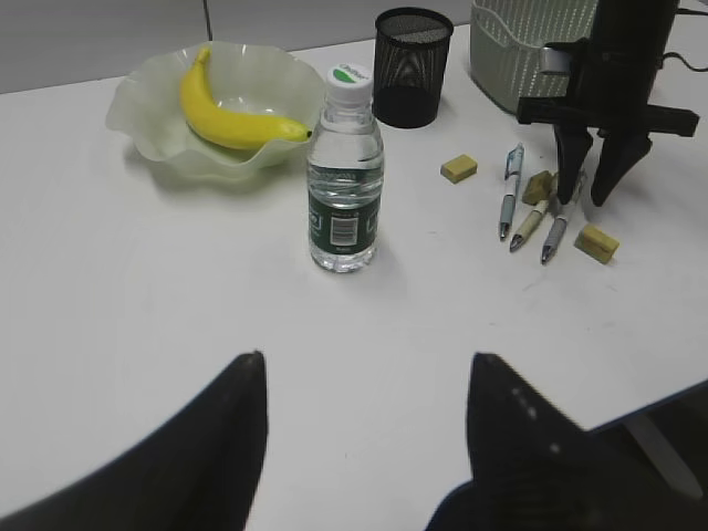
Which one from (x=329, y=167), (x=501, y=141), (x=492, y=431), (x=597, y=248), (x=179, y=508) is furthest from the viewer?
(x=501, y=141)

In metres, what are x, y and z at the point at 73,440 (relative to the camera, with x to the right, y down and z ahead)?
(-0.178, 0.125, 0.349)

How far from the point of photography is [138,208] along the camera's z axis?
49.4cm

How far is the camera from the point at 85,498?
0.219 ft

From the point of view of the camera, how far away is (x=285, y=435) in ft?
1.17

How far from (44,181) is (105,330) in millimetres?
194

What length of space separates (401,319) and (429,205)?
13.7 cm

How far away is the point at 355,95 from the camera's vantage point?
1.125 ft

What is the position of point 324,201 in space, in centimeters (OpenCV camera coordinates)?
(-2.2, -3.1, 39.2)

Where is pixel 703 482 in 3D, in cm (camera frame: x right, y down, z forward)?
(63.6, 43.5, 99.8)

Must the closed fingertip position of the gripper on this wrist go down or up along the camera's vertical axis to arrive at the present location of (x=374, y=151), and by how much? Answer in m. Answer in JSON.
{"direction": "up", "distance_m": 0.100}

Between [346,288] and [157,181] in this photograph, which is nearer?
[346,288]

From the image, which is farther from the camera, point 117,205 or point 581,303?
point 117,205

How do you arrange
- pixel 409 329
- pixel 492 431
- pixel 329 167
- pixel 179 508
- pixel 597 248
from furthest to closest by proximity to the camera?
pixel 597 248 → pixel 409 329 → pixel 329 167 → pixel 492 431 → pixel 179 508

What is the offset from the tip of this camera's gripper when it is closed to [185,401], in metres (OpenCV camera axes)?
(-0.117, 0.071, 0.250)

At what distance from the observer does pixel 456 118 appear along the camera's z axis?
617 millimetres

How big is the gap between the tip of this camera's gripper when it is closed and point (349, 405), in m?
0.26

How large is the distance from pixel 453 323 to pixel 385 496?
14.1 centimetres

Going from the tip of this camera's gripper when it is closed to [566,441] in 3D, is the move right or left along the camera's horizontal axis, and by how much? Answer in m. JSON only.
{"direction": "right", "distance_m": 0.029}

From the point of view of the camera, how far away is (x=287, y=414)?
0.37 metres

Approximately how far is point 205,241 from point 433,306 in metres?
0.20

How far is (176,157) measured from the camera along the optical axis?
1.582ft

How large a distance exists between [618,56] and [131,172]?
436mm

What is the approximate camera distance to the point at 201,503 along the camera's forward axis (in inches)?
3.02

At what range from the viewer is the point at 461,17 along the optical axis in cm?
77.4

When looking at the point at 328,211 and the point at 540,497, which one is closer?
the point at 540,497

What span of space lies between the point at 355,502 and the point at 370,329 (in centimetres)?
12.6
